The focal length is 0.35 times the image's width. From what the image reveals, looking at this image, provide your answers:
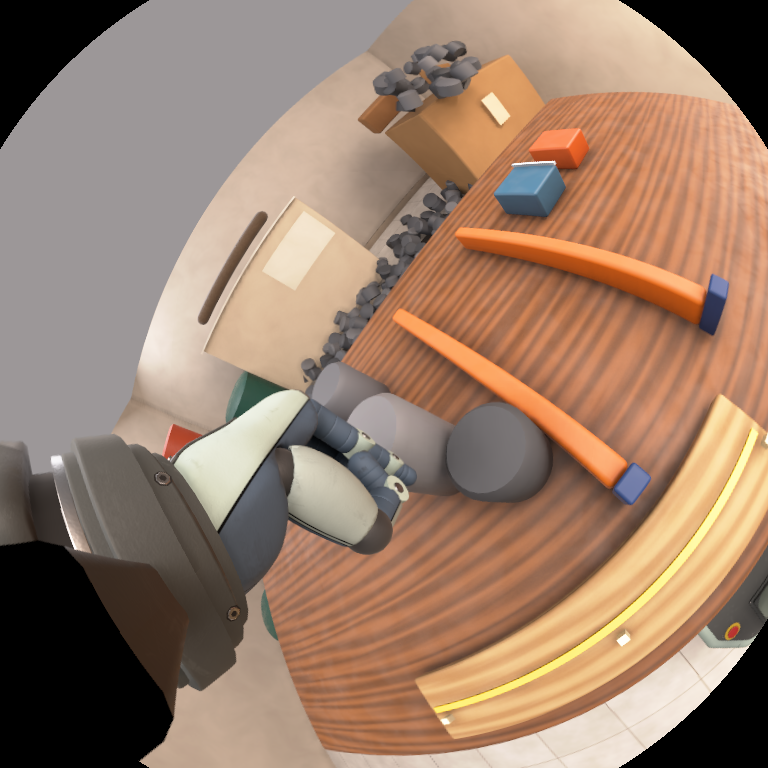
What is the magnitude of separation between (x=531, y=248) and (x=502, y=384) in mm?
187

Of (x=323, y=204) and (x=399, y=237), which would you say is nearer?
(x=399, y=237)

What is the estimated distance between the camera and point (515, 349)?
28.9 centimetres

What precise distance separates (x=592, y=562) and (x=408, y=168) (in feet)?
11.847

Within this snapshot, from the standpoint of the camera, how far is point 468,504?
0.849 ft

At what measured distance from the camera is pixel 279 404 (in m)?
0.096

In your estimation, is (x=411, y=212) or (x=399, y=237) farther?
(x=411, y=212)

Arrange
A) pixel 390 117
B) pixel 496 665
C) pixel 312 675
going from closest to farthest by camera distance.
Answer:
1. pixel 496 665
2. pixel 312 675
3. pixel 390 117

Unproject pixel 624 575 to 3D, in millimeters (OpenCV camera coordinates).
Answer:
(177, 141, 106)

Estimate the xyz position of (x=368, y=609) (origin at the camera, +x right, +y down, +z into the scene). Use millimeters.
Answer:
(-21, 305, 278)

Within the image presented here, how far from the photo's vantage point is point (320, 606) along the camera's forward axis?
0.337 meters

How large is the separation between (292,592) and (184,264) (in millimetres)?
3036

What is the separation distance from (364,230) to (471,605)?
3244 millimetres

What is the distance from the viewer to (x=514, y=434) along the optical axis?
177 mm

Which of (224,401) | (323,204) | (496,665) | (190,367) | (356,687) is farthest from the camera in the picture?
(224,401)

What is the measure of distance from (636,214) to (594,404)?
276 millimetres

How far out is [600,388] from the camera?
200 millimetres

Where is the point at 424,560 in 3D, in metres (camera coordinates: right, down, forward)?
(0.046, 0.202, 0.263)

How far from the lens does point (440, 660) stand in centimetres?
18.2

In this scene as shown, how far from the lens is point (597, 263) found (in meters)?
0.201

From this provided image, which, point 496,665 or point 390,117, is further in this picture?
point 390,117

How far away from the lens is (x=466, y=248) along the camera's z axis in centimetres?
41.4

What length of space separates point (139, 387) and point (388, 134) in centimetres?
385.5
